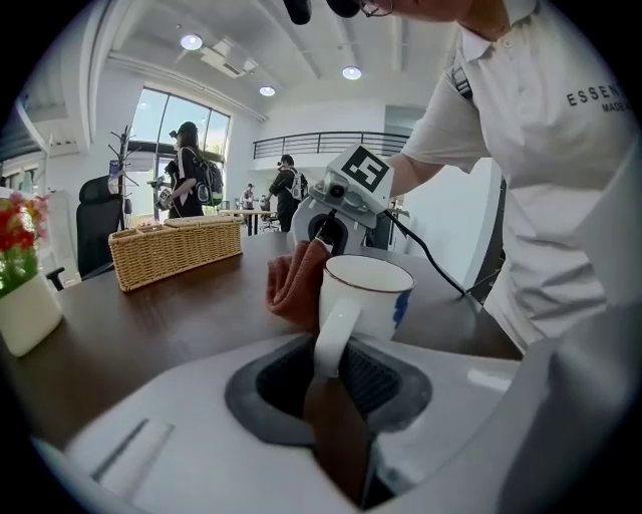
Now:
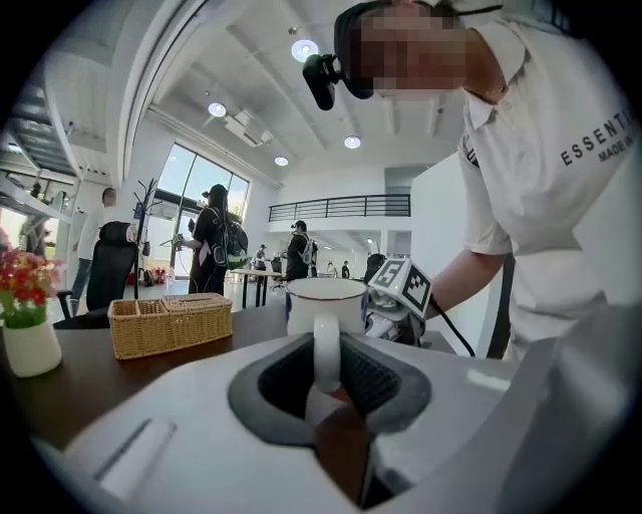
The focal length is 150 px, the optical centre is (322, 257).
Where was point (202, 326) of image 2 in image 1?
[213, 242]
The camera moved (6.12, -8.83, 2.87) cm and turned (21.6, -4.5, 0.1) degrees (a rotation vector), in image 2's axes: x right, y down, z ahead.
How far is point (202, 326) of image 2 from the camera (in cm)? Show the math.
In image 1: (213, 242)
Lens distortion: too large to triangulate
Estimated depth ≈ 29.7 cm
